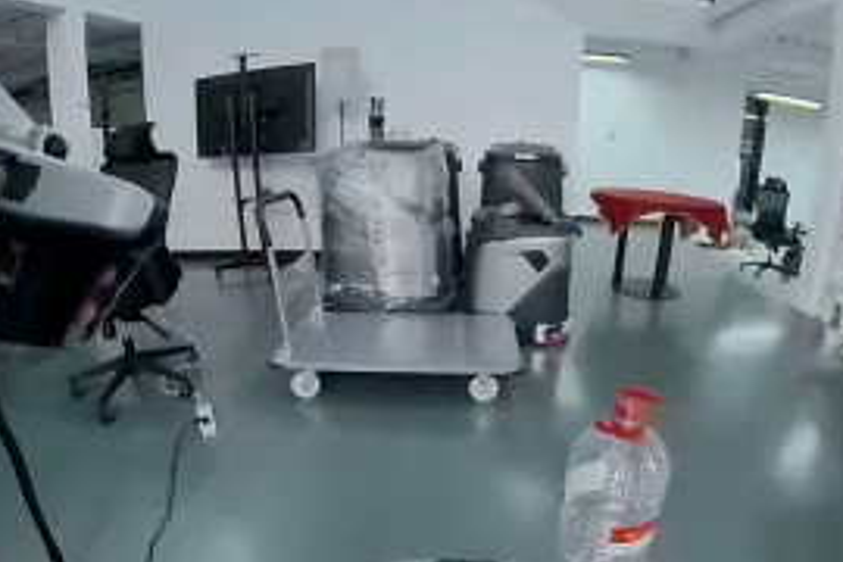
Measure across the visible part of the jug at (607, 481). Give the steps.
Actual size ≈ 23.3 cm
Opposite edges: (567, 475), (665, 491)
Apparent size = sqrt((665 - 567)^2 + (491 - 475)^2) = 99 px
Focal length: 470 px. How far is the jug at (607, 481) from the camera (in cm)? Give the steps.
Distance from the camera = focal length * actual size / apparent size = 470 * 23.3 / 99 = 110.6 cm
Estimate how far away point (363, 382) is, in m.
2.195
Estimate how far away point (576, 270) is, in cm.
412.7
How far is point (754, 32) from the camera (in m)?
3.763
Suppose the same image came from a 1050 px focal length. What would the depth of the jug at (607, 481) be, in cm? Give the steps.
Distance from the camera = focal length * actual size / apparent size = 1050 * 23.3 / 99 = 247.1 cm
